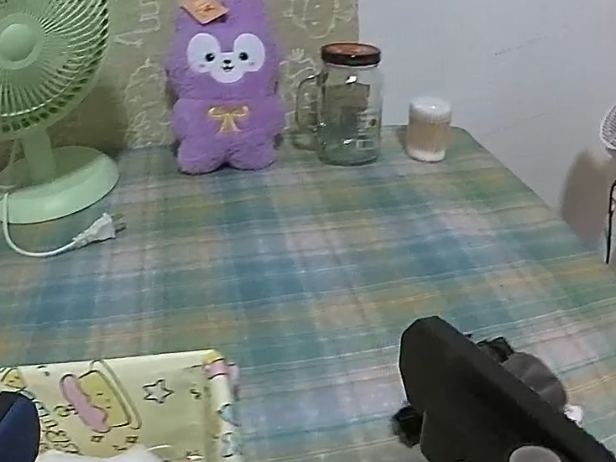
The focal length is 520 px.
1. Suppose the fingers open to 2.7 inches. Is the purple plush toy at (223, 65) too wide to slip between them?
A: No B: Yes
B: Yes
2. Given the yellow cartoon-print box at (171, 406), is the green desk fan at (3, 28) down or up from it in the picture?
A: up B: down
A: up
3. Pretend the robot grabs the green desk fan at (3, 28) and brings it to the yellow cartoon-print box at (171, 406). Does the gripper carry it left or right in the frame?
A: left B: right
B: right
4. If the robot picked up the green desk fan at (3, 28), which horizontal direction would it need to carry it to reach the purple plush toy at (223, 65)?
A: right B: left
A: right
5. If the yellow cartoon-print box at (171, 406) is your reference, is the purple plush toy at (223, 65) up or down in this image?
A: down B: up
B: up
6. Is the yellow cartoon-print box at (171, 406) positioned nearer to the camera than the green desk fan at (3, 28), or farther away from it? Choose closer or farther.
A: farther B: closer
B: closer
